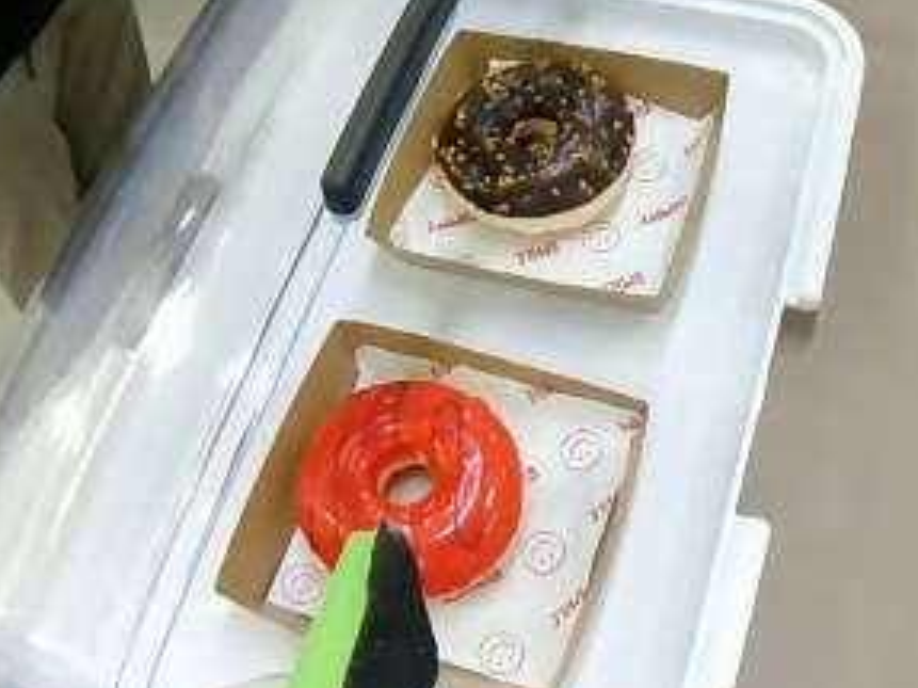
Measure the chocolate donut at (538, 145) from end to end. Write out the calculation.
Actual size ≈ 9.2 cm
Edge pixels: (436, 145), (631, 145)
Size in the image = 631 − 436 = 195 px
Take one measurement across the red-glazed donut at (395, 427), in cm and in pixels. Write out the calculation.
Actual size ≈ 8.8 cm
Edge pixels: (309, 453), (518, 514)
Size in the image = √((518 − 309)² + (514 − 453)²) = 218 px
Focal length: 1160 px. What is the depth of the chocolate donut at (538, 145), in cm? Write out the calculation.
Distance from the camera = focal length × actual size ÷ size in the image = 1160 × 9.2 ÷ 195 = 54.7 cm
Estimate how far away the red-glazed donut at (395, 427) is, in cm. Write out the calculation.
Distance from the camera = focal length × actual size ÷ size in the image = 1160 × 8.8 ÷ 218 = 46.8 cm
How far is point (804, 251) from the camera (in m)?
0.507
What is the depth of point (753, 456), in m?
0.481
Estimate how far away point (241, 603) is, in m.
0.412
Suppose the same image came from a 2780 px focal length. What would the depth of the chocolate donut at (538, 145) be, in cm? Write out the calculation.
Distance from the camera = focal length × actual size ÷ size in the image = 2780 × 9.2 ÷ 195 = 131.2 cm
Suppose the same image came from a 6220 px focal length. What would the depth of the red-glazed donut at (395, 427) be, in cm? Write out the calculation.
Distance from the camera = focal length × actual size ÷ size in the image = 6220 × 8.8 ÷ 218 = 251.1 cm
